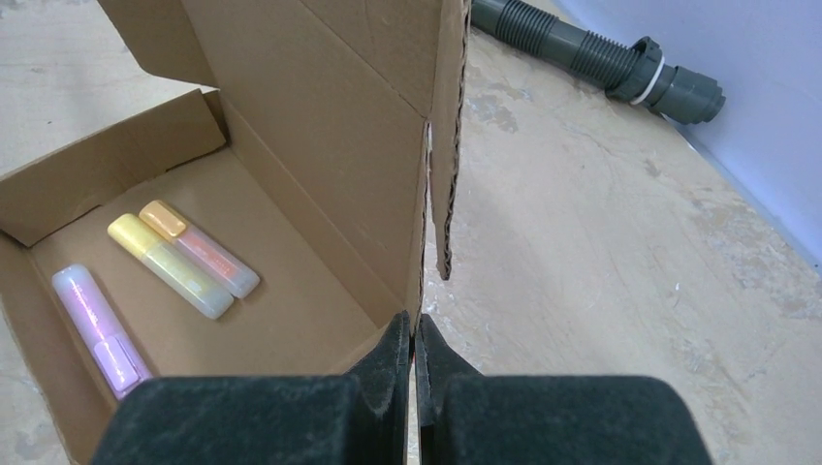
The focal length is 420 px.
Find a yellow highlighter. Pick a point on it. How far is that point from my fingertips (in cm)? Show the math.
Where the fingertips would meet: at (413, 313), depth ~ 14.8 cm
Yellow highlighter: at (180, 275), depth ~ 31.8 cm
Forward = object depth - fingertip depth = 31.8 - 14.8 = 17.0 cm
Right of the fingertips ~ -17.9 cm
Down from the fingertips ~ 0.2 cm
Straight-line distance = sqrt(forward**2 + right**2 + down**2) = sqrt(17.0**2 + (-17.9)**2 + 0.2**2) = 24.7 cm
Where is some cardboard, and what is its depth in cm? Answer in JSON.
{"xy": [298, 157], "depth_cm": 26.6}
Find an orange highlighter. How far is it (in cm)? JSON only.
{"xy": [201, 249], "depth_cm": 33.3}
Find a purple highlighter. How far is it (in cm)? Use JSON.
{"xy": [121, 363], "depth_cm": 28.8}
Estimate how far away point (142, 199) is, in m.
0.362
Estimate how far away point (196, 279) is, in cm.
31.8
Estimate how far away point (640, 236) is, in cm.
40.2
